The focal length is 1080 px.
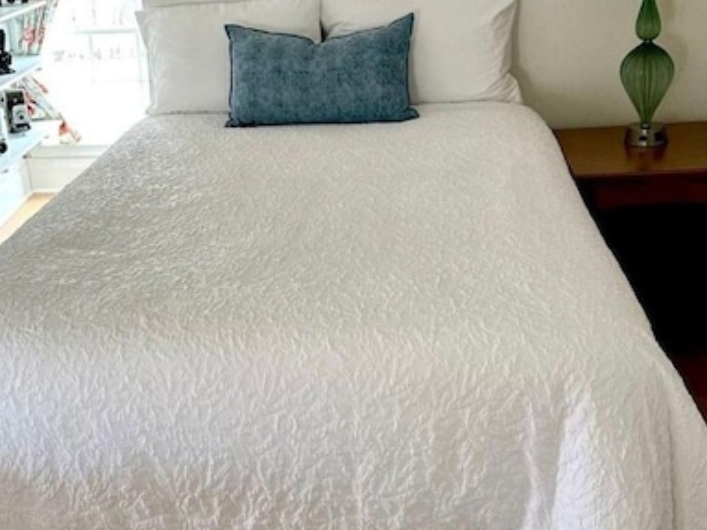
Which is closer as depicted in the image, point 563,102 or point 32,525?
point 32,525

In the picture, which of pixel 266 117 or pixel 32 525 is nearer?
pixel 32 525

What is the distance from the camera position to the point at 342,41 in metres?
3.13

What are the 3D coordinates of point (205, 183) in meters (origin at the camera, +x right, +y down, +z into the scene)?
(-0.35, -0.19, 2.54)

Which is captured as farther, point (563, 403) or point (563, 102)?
point (563, 102)

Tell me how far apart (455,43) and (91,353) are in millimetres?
1884

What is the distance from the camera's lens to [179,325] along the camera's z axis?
5.76ft

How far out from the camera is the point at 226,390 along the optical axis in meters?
1.67

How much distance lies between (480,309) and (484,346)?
0.10 meters

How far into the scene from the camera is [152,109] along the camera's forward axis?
11.1 feet

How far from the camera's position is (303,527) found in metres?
1.70

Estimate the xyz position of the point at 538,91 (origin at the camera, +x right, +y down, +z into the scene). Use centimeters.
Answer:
(60, -56, 352)

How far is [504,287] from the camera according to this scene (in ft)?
6.09

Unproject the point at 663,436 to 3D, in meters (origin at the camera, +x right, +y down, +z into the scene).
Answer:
(0.47, 0.26, 1.67)

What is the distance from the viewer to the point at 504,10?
3305 millimetres

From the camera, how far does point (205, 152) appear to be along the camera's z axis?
2.83 m

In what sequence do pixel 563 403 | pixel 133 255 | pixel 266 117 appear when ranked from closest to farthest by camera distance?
pixel 563 403 → pixel 133 255 → pixel 266 117

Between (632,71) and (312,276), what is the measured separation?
64.1 inches

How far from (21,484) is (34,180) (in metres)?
3.30

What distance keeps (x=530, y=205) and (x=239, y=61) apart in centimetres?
120

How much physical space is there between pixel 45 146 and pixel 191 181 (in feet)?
7.91

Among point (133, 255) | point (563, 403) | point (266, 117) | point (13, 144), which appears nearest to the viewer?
point (563, 403)

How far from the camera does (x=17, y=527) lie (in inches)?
68.4
